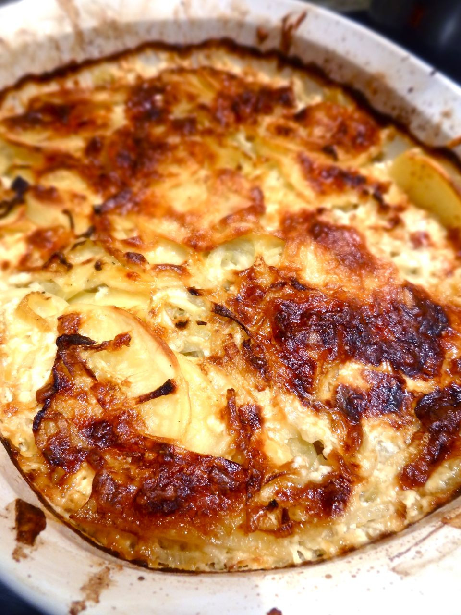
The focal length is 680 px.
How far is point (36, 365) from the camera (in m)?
0.275
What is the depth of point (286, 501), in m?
0.251
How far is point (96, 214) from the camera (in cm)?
32.5
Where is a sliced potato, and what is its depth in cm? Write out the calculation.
Location: (138, 369)
Edge pixels: (87, 303), (185, 430)
Size in the image = √((185 − 87)² + (430 − 303)²) = 160 px
True size ≈ 6.3 cm
Distance from the camera = focal length × true size / size in the image = 680 × 6.3 / 160 = 26.8 cm
